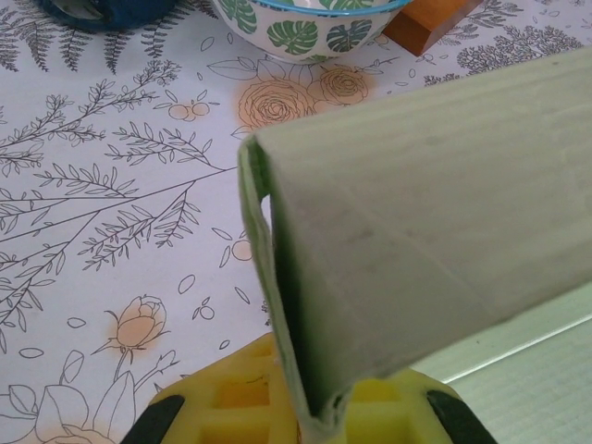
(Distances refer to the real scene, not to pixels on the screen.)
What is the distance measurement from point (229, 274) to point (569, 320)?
140 millimetres

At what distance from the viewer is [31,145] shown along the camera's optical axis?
15.4 centimetres

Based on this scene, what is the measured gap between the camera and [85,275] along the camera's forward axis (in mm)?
135

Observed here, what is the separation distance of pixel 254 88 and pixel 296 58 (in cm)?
2.7

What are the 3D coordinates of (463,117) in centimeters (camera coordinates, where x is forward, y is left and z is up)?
(6.3, -2.9, 1.9)

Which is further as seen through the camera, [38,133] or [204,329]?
[38,133]

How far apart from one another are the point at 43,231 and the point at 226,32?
0.139 m

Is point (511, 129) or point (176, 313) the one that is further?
point (176, 313)

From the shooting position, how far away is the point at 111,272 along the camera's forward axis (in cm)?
13.7

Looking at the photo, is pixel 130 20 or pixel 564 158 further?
pixel 130 20

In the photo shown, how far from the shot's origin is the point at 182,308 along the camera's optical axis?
13.5 centimetres

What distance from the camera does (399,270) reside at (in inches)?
1.98

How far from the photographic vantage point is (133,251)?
14.1 centimetres

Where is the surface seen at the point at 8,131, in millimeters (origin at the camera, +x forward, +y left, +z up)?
(155, 127, 40)

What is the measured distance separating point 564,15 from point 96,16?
307mm

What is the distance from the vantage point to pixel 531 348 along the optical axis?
141 millimetres

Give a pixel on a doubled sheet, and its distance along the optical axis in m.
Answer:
(416,240), 0.052 m

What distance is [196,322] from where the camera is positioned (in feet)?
0.438
